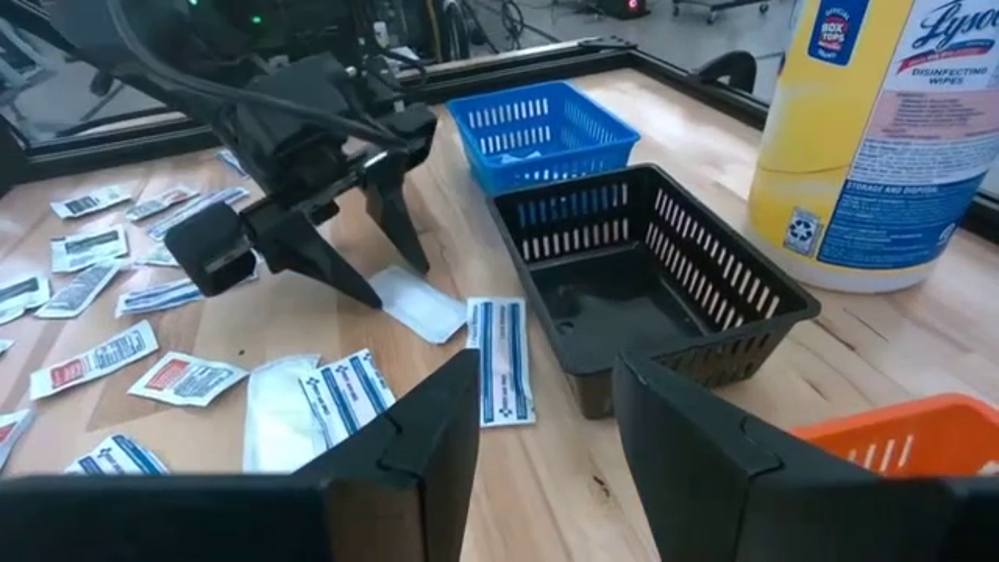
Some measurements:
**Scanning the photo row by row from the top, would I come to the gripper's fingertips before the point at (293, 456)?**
Yes.

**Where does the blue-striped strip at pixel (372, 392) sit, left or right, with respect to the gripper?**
Going by the photo, left.

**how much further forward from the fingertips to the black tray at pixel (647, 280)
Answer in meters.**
Estimated 0.199 m.

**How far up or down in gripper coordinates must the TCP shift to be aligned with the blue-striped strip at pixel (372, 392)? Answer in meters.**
Move 0.088 m down.

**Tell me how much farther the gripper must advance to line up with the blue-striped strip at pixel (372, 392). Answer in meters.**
Looks like 0.129 m.

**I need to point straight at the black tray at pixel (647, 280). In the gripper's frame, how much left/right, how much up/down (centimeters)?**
You'd move 7.9 cm right and 5.2 cm down.

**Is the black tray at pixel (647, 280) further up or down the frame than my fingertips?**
The black tray at pixel (647, 280) is further up in the frame.

